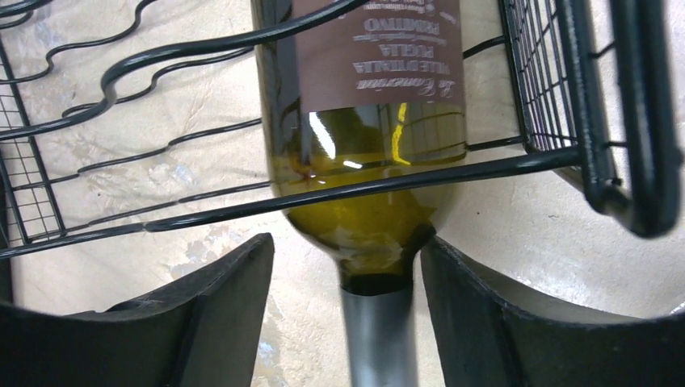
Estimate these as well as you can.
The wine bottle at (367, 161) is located 6 centimeters from the end effector's fingertips.
